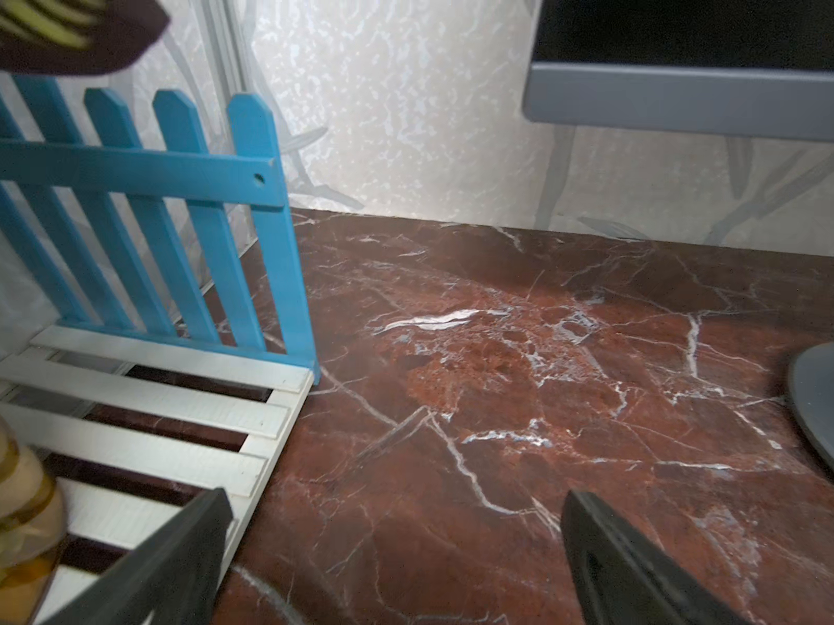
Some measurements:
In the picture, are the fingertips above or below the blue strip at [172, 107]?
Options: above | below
below
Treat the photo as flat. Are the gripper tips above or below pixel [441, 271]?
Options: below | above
below
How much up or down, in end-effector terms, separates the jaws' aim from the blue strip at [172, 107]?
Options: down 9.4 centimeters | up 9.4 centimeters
up 9.4 centimeters
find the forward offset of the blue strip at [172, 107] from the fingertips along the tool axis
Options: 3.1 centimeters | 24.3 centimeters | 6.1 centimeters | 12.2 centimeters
12.2 centimeters
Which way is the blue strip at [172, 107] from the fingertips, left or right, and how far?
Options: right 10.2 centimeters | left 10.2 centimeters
left 10.2 centimeters
